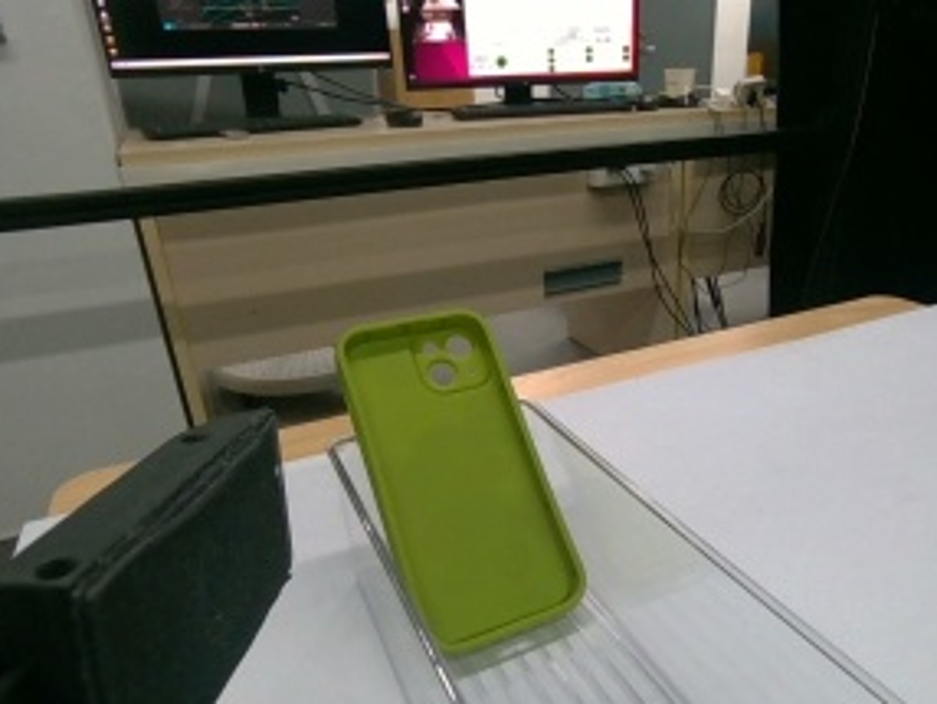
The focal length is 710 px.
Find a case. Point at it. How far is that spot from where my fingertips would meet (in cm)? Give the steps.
Where the fingertips would meet: at (603, 439), depth: about 11.4 cm
Case: at (460, 479), depth: about 32.1 cm
Forward = object depth - fingertip depth = 32.1 - 11.4 = 20.7 cm
Right of the fingertips: about -4.7 cm
Down from the fingertips: about 3.2 cm
Distance = sqrt(forward^2 + right^2 + down^2) = sqrt(20.7^2 + (-4.7)^2 + 3.2^2) = 21.5 cm
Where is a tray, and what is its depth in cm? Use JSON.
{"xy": [699, 653], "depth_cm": 26.4}
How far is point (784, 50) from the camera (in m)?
1.418
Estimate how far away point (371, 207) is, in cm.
144.3
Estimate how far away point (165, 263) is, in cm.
131.7
